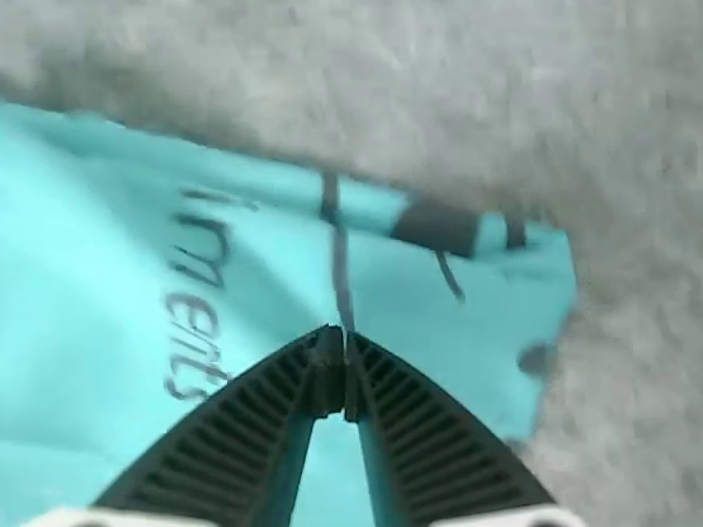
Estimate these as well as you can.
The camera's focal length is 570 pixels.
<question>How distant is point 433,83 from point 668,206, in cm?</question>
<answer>6.7</answer>
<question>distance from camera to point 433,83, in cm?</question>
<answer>14.1</answer>
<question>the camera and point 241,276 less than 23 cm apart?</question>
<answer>yes</answer>
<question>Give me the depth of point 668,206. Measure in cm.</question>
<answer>14.2</answer>
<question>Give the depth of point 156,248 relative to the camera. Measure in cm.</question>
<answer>14.8</answer>
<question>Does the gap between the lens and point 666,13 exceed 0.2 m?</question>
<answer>no</answer>
